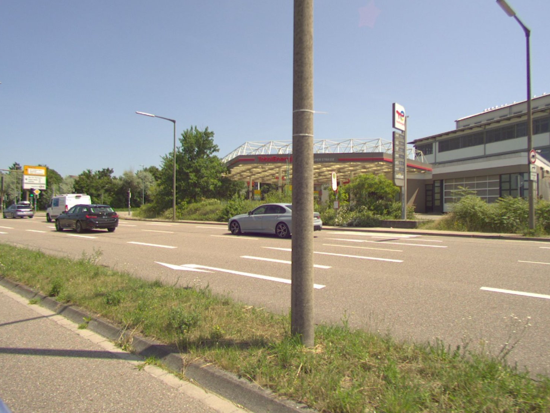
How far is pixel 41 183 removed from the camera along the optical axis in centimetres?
5130

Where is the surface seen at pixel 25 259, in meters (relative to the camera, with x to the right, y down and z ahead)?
(-5.82, 1.21, 8.66)

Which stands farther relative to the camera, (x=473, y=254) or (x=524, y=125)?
(x=524, y=125)

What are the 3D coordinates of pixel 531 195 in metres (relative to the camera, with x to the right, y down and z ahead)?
(18.36, -0.78, 26.87)

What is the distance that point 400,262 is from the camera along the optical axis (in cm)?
901

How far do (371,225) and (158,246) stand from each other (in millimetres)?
13076

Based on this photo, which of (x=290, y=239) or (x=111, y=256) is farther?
(x=290, y=239)

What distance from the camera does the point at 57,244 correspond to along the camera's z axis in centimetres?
1434

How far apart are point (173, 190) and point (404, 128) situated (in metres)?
23.8

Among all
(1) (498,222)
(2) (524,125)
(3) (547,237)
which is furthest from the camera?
(2) (524,125)

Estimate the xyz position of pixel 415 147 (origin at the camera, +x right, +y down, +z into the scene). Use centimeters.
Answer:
(2789, -1138, 7397)

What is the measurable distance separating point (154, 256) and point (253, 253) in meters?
2.80

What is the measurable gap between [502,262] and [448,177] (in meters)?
26.8

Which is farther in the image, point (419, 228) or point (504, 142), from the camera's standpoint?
point (504, 142)

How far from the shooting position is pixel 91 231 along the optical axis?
17916mm

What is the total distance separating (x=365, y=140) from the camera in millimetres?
35121

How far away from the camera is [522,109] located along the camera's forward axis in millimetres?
58938

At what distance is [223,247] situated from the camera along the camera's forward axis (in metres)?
12.5

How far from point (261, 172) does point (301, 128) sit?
129 ft

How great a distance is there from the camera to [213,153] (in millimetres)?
39921

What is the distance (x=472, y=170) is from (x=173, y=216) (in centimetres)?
2572

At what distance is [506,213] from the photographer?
57.9 feet

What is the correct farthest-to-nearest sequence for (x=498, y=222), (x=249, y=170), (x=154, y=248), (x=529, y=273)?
(x=249, y=170)
(x=498, y=222)
(x=154, y=248)
(x=529, y=273)
